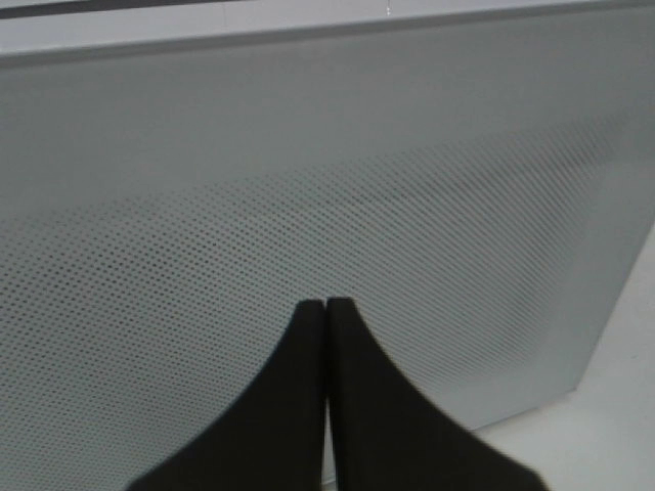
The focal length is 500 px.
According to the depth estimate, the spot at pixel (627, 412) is 32.6 centimetres from the camera.
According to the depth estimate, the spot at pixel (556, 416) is 32.8 centimetres from the camera.
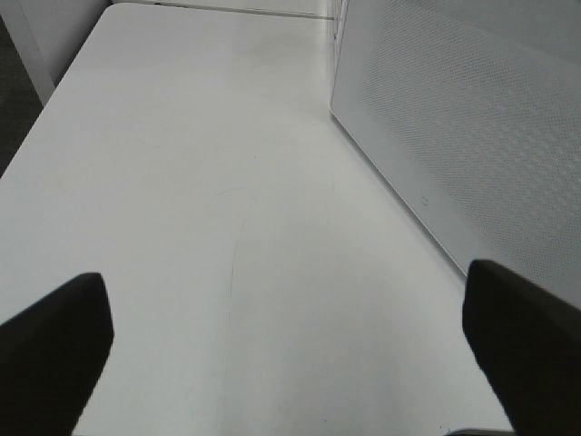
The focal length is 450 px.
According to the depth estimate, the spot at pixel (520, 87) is 30.1 centimetres from the camera.
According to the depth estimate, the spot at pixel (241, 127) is 54.1 centimetres from the camera.
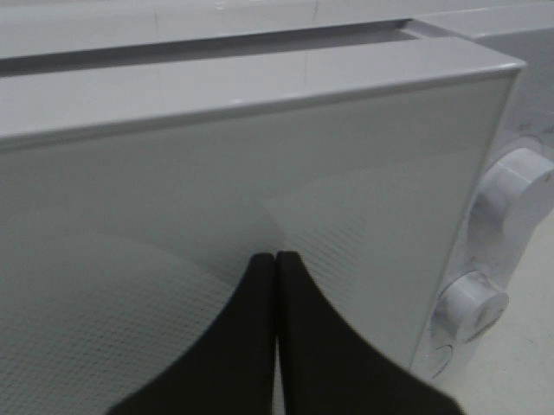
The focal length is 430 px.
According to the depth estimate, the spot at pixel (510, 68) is 12.7 centimetres from the camera.
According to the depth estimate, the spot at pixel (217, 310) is 12.6 centimetres from the camera.
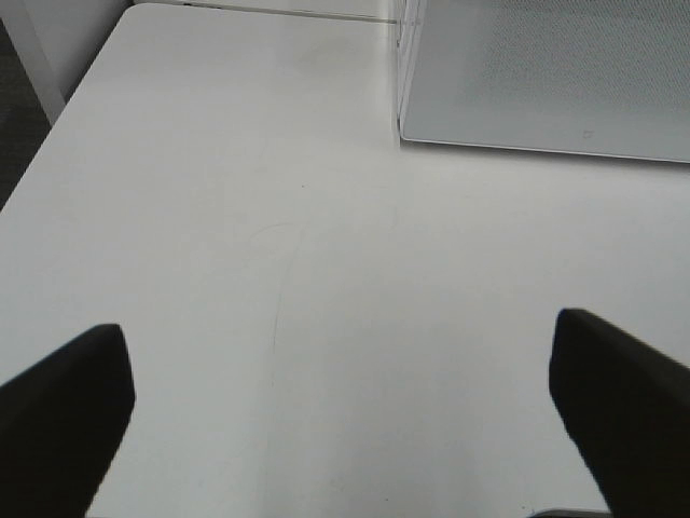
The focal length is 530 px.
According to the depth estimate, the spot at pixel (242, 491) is 33.4 centimetres from the camera.
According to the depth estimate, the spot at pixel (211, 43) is 66.2 centimetres from the camera.
